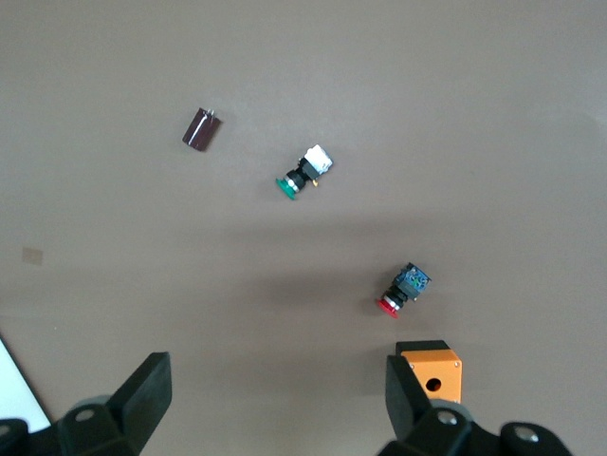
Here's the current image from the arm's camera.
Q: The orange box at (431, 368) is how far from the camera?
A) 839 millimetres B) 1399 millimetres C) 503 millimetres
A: C)
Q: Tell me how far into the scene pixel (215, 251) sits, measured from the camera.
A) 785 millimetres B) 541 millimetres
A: B)
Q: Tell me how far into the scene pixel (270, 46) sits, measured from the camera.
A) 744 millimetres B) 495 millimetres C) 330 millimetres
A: B)
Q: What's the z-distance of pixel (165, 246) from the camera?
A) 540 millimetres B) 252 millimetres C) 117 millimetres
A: A)
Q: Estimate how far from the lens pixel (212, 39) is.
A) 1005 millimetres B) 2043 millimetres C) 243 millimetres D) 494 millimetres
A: D)
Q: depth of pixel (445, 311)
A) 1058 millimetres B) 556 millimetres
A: B)
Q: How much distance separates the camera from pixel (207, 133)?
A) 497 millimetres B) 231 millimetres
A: A)
